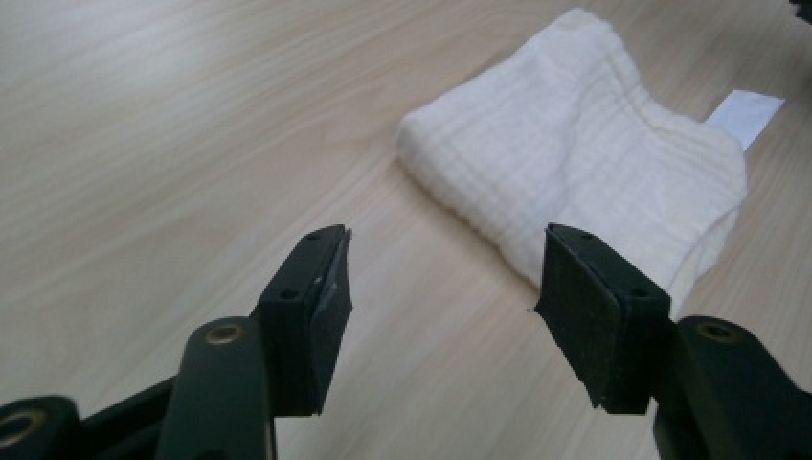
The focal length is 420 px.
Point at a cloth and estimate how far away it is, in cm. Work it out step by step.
Pixel: (548, 144)
Endpoints: (482, 74), (700, 273)
Span in pixels = √((700 − 482)² + (273 − 74)²) = 295 px
Real span ≈ 14.7 cm
Depth = focal length × real span ÷ span in pixels = 420 × 14.7 ÷ 295 = 20.9 cm
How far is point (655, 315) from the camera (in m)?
0.069
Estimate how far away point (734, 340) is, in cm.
6.4
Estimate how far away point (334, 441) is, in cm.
14.5
